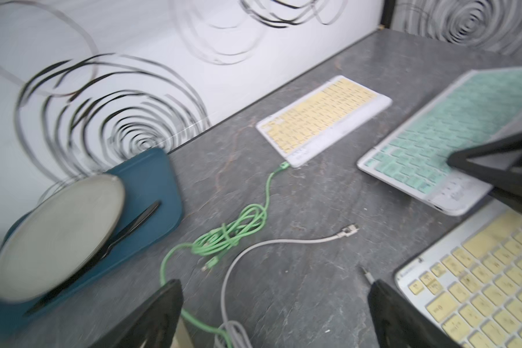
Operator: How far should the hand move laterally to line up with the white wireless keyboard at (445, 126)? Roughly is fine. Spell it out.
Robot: twenty-four centimetres to the right
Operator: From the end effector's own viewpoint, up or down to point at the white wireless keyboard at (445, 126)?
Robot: up
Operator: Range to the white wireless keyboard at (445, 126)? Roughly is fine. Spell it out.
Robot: twenty-seven centimetres
